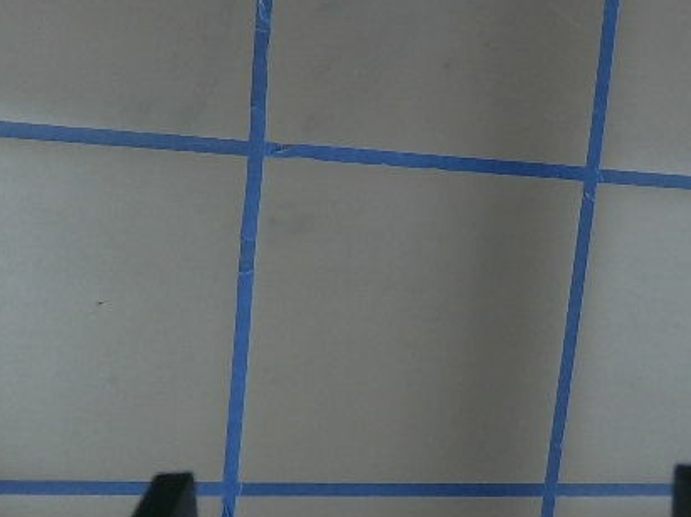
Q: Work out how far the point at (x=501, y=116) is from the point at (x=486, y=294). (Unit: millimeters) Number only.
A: 123
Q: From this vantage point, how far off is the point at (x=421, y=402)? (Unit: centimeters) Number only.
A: 55.1
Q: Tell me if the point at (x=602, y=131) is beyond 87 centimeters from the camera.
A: No.
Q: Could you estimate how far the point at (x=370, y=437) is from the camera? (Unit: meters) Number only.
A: 0.550
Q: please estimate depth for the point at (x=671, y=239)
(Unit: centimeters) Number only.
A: 55.3
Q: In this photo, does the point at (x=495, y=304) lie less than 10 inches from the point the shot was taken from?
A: No.
